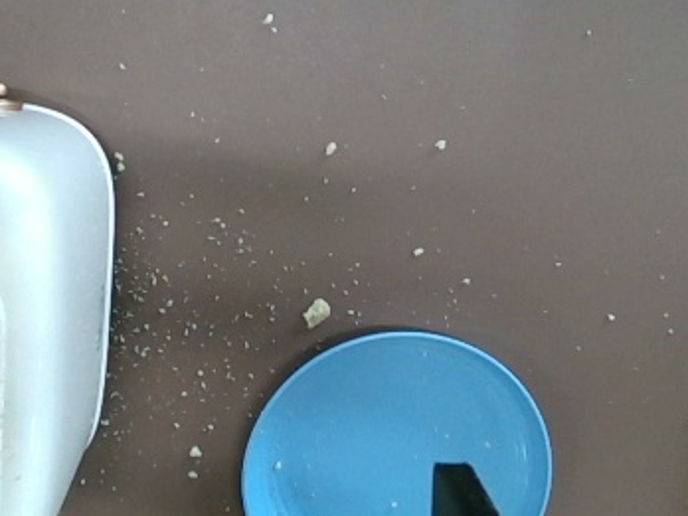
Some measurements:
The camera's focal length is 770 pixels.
viewer distance to pixel [645, 376] (cm)	54
sensor-to-pixel [200, 441] distance (cm)	51
depth at pixel [48, 167] (cm)	33
